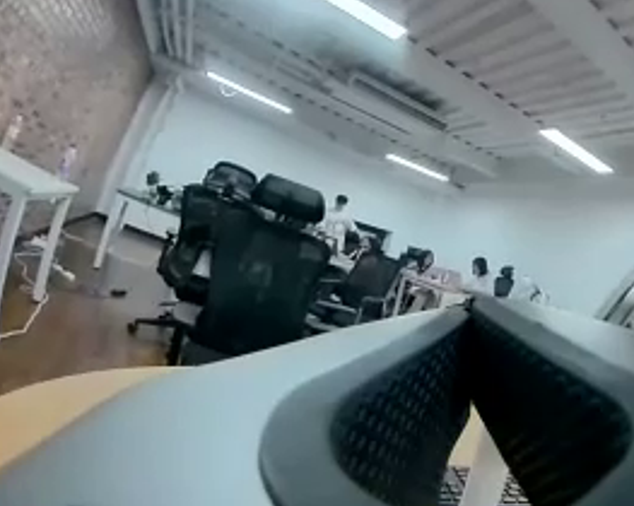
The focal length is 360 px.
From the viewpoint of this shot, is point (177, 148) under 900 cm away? Yes.
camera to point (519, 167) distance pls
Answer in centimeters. The depth is 434.7 cm.
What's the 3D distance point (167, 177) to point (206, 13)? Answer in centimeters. Close to 192.6 cm.
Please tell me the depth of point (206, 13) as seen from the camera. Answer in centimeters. 349.9 cm or so.
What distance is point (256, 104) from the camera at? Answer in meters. Approximately 4.524 m.
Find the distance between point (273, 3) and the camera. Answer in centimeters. I'd estimate 301.5 cm.
